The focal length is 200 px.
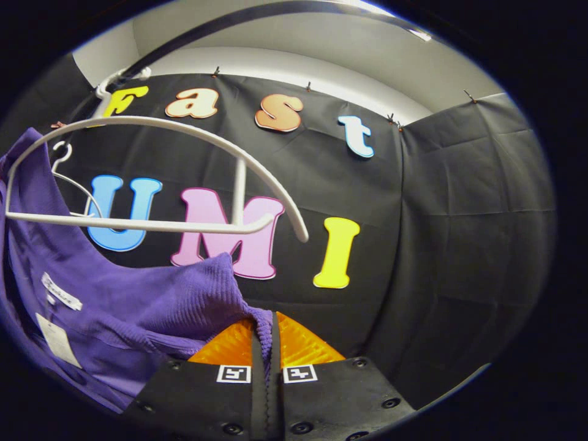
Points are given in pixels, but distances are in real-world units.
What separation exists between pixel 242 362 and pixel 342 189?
0.760 m

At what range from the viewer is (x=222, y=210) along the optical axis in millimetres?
598

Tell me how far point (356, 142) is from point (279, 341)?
3.061 feet

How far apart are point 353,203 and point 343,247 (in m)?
0.203

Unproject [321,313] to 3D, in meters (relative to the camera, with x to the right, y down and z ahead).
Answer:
(0.115, 0.395, 0.667)

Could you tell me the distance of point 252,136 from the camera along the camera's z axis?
2.196ft

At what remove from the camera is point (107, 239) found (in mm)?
449

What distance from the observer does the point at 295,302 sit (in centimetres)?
63.8

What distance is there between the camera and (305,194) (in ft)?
2.310

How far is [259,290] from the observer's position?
0.602 metres

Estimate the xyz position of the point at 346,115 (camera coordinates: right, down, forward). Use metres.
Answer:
(0.290, -0.606, 0.854)

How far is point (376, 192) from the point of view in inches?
32.61

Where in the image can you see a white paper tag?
(58, 343)

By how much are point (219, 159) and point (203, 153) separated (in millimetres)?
66

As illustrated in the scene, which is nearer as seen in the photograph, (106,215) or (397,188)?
(106,215)

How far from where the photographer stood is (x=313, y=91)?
825mm

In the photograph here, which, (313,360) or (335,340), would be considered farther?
(335,340)

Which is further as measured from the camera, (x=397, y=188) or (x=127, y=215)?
(x=397, y=188)
